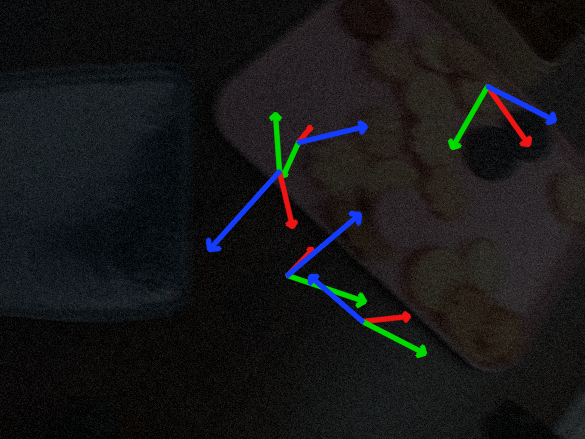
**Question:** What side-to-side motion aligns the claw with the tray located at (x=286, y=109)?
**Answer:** Left by 1.2 centimeters.

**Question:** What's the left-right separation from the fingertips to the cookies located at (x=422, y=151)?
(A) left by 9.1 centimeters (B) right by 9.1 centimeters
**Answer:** B

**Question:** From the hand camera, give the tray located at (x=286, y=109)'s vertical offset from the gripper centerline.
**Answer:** Up by 1.4 centimeters.

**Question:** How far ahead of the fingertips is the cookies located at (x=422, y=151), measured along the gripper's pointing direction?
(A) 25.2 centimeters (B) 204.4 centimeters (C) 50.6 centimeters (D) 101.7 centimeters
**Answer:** A

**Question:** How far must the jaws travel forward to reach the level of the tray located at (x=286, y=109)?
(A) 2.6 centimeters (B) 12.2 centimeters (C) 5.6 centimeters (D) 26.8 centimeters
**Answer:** D

